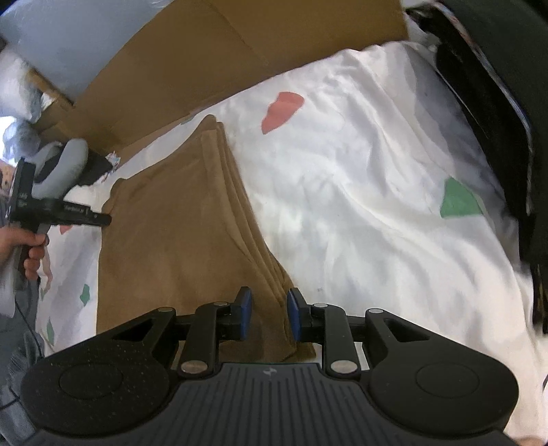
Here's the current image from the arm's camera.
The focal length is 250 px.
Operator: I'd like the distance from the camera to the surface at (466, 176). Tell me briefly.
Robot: Estimated at 15.6 centimeters.
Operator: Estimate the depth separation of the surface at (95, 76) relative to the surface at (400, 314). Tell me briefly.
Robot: I'd say 25.0 centimeters.
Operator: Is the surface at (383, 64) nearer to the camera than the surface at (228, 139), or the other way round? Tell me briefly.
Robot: Going with the surface at (383, 64).
